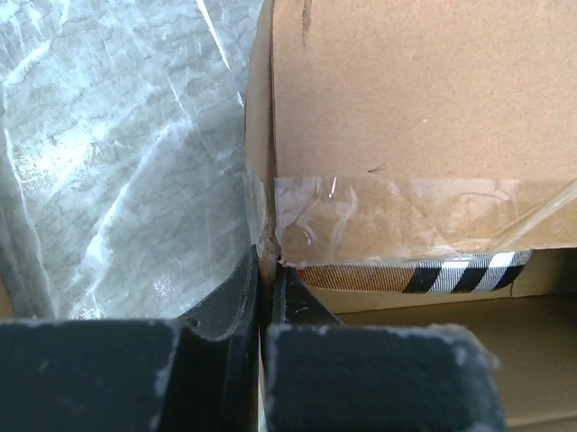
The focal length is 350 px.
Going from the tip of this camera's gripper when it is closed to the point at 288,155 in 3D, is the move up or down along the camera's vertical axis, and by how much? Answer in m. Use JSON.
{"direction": "up", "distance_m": 0.035}

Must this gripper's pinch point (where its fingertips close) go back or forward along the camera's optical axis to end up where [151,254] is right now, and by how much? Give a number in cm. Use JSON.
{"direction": "forward", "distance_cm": 6.0}

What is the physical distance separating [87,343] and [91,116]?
189 mm

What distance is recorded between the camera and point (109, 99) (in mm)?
190

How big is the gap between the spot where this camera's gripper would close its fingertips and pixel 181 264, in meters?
0.09

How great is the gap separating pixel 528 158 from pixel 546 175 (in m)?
0.01

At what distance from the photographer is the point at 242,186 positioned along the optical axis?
0.745 feet

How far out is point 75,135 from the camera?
18.6 centimetres

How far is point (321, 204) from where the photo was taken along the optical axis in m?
0.10

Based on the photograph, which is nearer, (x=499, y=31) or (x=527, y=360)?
(x=499, y=31)

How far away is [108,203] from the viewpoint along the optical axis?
0.646 feet

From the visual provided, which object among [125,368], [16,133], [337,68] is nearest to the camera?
[125,368]

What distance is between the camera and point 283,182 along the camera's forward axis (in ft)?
0.33

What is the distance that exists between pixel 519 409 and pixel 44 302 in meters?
0.25

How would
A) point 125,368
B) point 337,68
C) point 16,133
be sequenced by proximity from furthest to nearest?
point 16,133 → point 337,68 → point 125,368

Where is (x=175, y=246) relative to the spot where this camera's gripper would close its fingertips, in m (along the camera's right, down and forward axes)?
(-0.062, -0.001, 0.065)

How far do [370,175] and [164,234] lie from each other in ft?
0.48

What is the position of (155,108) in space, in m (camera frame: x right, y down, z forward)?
(-0.075, -0.063, 0.200)

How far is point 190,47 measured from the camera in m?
0.20

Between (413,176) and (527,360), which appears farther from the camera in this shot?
(527,360)

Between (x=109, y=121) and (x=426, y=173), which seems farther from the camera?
(x=109, y=121)

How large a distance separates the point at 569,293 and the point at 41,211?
0.34 metres

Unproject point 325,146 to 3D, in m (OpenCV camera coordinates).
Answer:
(0.011, -0.021, 0.101)

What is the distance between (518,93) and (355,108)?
65mm

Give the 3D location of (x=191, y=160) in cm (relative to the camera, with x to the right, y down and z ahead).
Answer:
(-5.8, -3.5, 21.2)

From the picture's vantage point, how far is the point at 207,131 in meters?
0.21

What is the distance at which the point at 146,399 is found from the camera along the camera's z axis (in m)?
0.03
